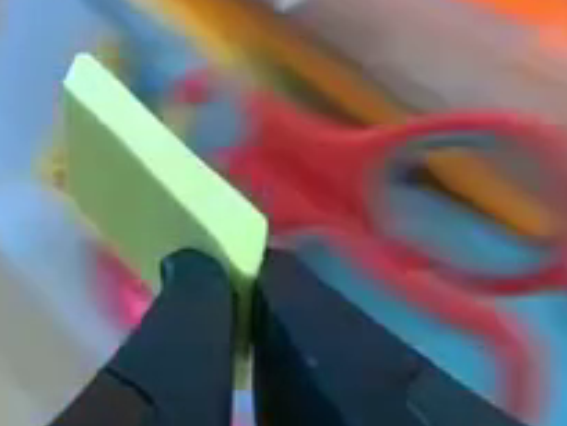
[request] Which lies at the greater depth: pixel (283,294) or pixel (468,81)? Tell me briefly.
[reply] The more distant is pixel (468,81).
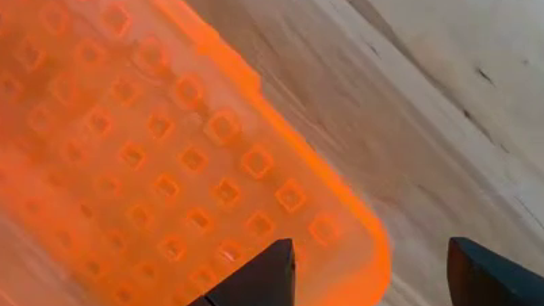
[request] Which lies at the greater depth: pixel (7,217) or pixel (129,18)? Tell me briefly.
[reply] The more distant is pixel (7,217).
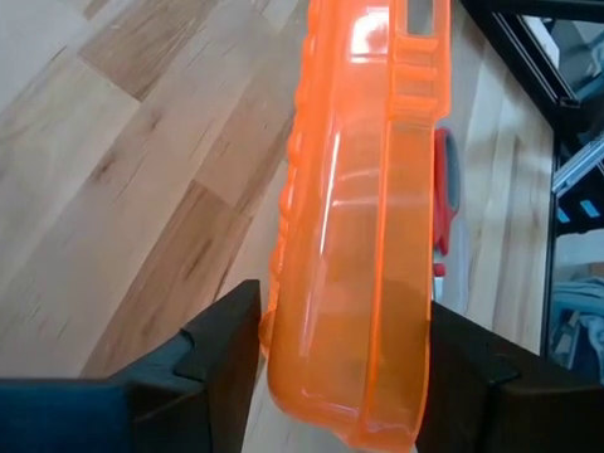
[request] Which lies at the greater depth: pixel (515,248) or pixel (376,39)? Tell me briefly.
[reply] The more distant is pixel (515,248).
